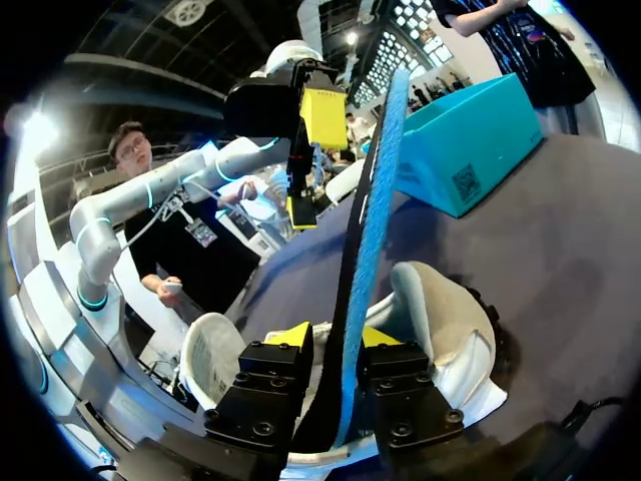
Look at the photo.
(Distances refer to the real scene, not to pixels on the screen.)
The estimated distance from the spot at column 206, row 341 to the spot at column 276, row 262 is 73 cm.
The estimated distance from the spot at column 505, row 211 to the spot at column 169, row 328 is 341 cm.
The estimated distance from the spot at column 423, row 182 to the spot at column 297, row 169 is 21 cm.
From the viewpoint of this photo, the spot at column 276, row 262 is 80 cm away.
Judging by eye, the spot at column 505, row 211 is 21 cm from the camera.
Between the spot at column 169, row 328 and the spot at column 297, row 169, the greater distance from the camera belongs to the spot at column 169, row 328.
Comparing the spot at column 423, row 182 with the spot at column 423, row 384, the nearer to the camera is the spot at column 423, row 384.
The camera sees the spot at column 206, row 341 at a depth of 9 cm.
